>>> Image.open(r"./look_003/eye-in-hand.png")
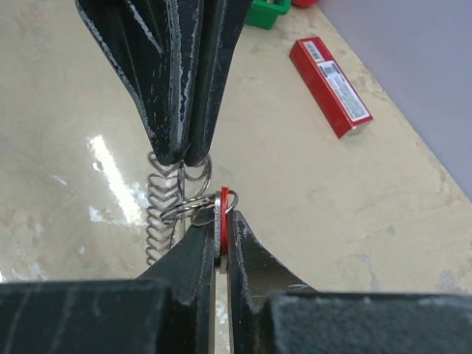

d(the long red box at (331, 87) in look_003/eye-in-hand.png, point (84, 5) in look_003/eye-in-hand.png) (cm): 54.5
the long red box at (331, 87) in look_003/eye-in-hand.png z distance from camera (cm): 63.5
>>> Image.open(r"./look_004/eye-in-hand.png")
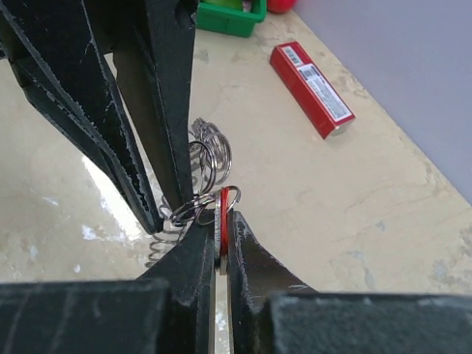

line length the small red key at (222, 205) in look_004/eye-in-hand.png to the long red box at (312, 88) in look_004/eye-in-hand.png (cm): 56.0
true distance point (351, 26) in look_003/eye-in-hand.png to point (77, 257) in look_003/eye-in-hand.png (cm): 63.0
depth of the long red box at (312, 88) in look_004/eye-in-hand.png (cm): 65.0
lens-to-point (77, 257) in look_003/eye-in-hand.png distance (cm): 46.7
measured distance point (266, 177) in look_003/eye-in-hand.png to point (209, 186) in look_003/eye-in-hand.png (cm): 9.1
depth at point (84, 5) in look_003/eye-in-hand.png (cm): 14.3
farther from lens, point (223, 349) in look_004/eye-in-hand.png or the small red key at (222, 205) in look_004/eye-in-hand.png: point (223, 349) in look_004/eye-in-hand.png
